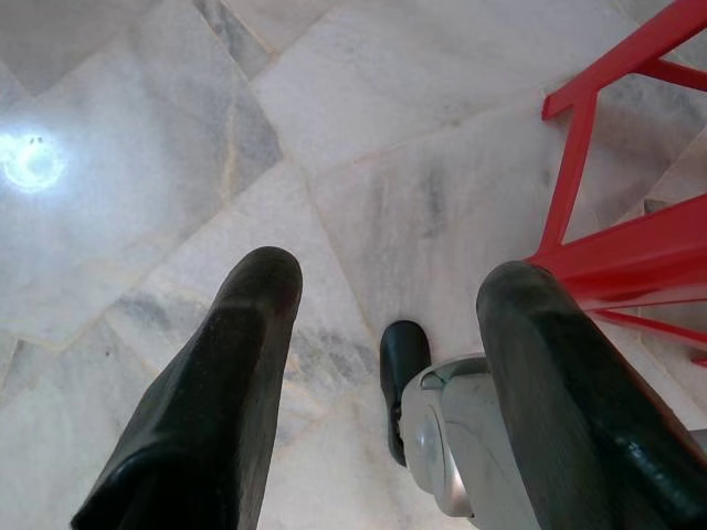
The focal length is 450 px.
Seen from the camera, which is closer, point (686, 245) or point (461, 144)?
point (686, 245)

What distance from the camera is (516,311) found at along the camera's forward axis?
0.277 ft

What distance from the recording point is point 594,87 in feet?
1.807

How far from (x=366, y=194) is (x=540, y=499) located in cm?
60.8

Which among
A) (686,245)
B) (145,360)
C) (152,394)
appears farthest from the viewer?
(145,360)

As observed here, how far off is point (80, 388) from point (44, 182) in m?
0.317

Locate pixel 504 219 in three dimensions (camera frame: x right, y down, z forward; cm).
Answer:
(22.3, -6.2, 66.0)

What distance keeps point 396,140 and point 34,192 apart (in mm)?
558

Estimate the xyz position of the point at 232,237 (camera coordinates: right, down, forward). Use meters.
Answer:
(-0.179, -0.034, 0.663)

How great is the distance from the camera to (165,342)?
648 millimetres

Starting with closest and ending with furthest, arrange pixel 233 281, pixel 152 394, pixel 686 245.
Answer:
pixel 152 394
pixel 233 281
pixel 686 245

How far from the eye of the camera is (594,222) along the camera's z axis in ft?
2.171

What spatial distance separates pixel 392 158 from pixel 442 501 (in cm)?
49.8

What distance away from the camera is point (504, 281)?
9.7cm

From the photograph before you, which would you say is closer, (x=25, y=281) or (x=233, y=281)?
(x=233, y=281)

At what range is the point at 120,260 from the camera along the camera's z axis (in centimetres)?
66.4

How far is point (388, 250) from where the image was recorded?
0.657m

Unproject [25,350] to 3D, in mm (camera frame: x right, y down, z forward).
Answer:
(-480, 132, 653)

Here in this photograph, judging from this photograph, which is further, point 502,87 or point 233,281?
point 502,87

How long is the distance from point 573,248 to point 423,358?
0.795ft

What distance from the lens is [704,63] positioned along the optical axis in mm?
685

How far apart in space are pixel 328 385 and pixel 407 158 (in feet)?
1.161

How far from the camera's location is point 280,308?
0.088 metres
